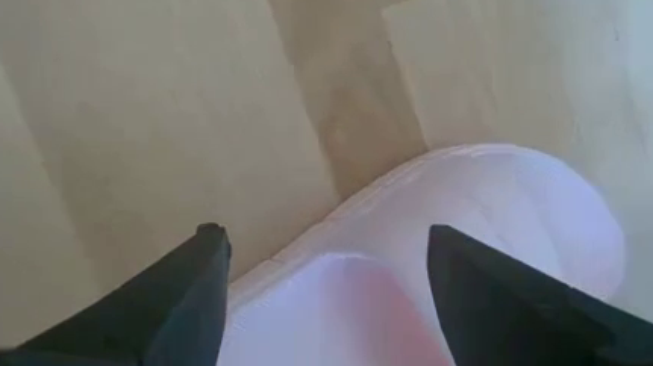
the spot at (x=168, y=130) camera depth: 174 millimetres
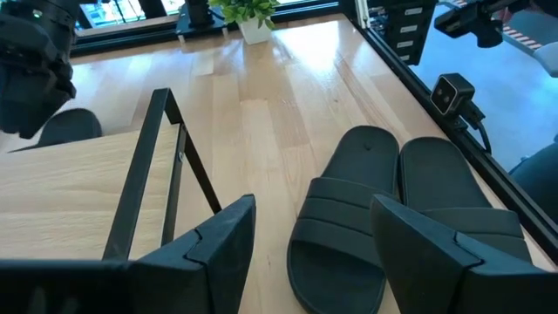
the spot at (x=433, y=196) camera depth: 298 millimetres
